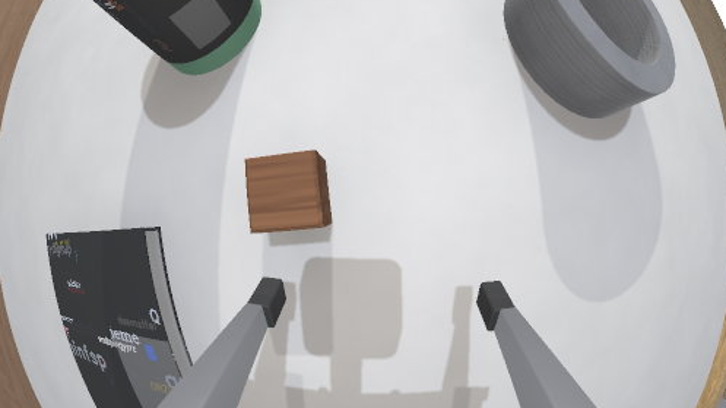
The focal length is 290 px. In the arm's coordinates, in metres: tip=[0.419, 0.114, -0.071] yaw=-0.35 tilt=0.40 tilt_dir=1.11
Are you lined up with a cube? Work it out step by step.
Cube: pixel (288, 192)
Spot straight below the gripper: (378, 279)
Error right in the image ≈ -0.034 m
Error up in the image ≈ 0.037 m
Image right, in the arm's axes = (cos(yaw), sin(yaw)) = (cos(-0.35), sin(-0.35)) = (0.939, -0.343)
Image up, in the arm's axes = (-sin(yaw), cos(yaw)) = (0.343, 0.939)
Move = error right × image right + error up × image up = -0.034 × (0.939, -0.343) + 0.037 × (0.343, 0.939) = (-0.019, 0.046) m
Target = tip + move = (0.419, 0.114) + (-0.019, 0.046) = (0.400, 0.160) m
Distance to move = √((-0.019)² + 0.046²) = 0.050 m
Lined up (within 0.02 m)? 0.050 ≥ 0.02, so no
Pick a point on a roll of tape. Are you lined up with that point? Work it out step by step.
Roll of tape: pixel (576, 41)
Spot straight below the gripper: (378, 279)
Error right in the image ≈ 0.084 m
Error up in the image ≈ 0.103 m
Image right, in the arm's axes = (cos(yaw), sin(yaw)) = (cos(-0.35), sin(-0.35)) = (0.939, -0.343)
Image up, in the arm's axes = (-sin(yaw), cos(yaw)) = (0.343, 0.939)
Move = error right × image right + error up × image up = 0.084 × (0.939, -0.343) + 0.103 × (0.343, 0.939) = (0.114, 0.068) m
Target = tip + move = (0.419, 0.114) + (0.114, 0.068) = (0.533, 0.182) m
Distance to move = √(0.114² + 0.068²) = 0.133 m
Lined up (within 0.02 m)? 0.133 ≥ 0.02, so no
